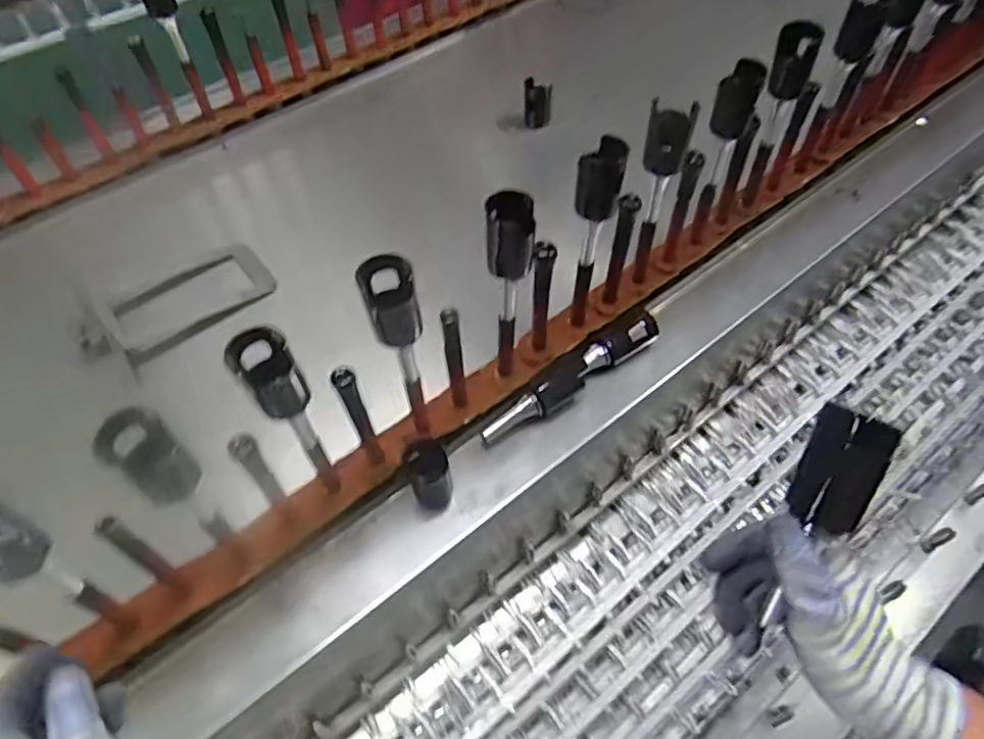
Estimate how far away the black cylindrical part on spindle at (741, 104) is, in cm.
66.7
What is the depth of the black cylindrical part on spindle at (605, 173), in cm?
59.4
